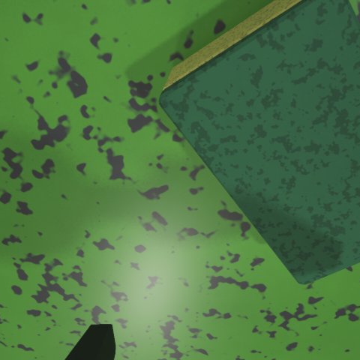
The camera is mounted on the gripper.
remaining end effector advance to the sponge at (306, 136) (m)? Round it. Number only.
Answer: 0.03
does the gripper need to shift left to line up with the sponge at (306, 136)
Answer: No
